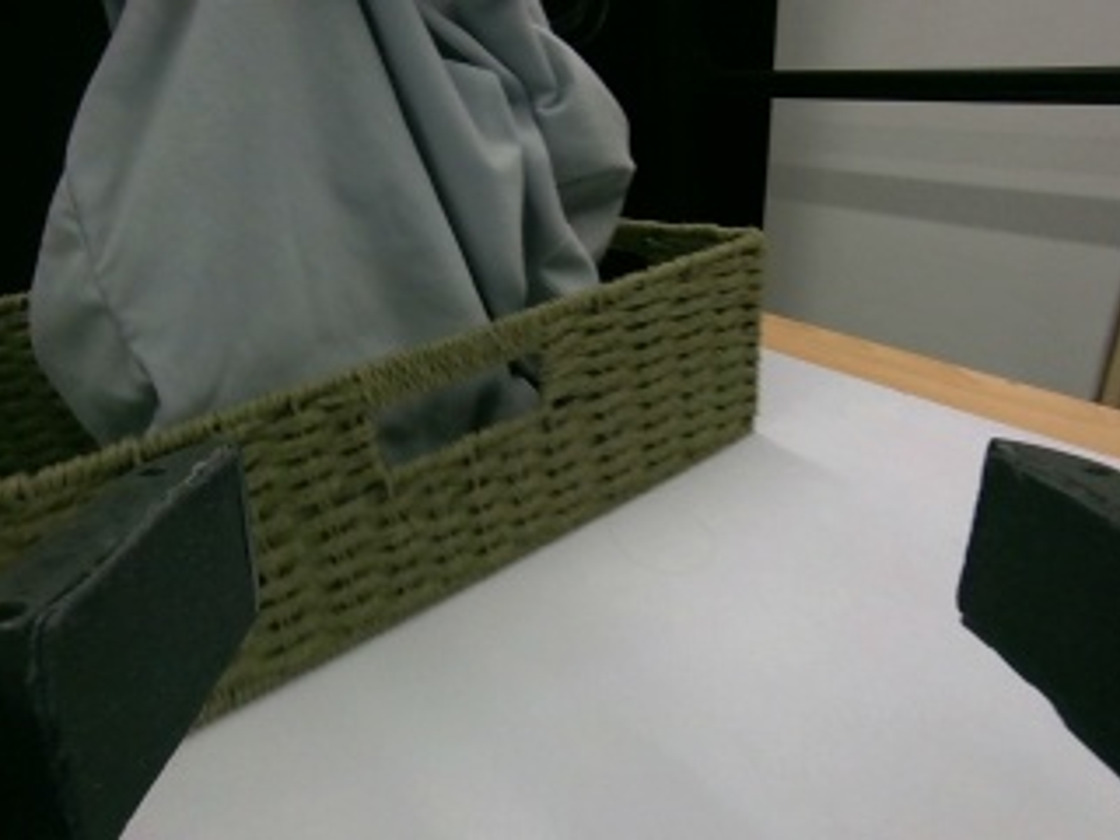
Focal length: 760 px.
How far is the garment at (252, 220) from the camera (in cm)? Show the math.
Physical size: about 23.1 cm
Edges: (50, 220), (614, 220)
Size in the image = 614 - 50 = 564 px
Depth = focal length * physical size / size in the image = 760 * 23.1 / 564 = 31.1 cm
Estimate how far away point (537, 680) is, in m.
0.299
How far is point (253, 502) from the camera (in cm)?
27.8
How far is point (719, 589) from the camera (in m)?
0.333
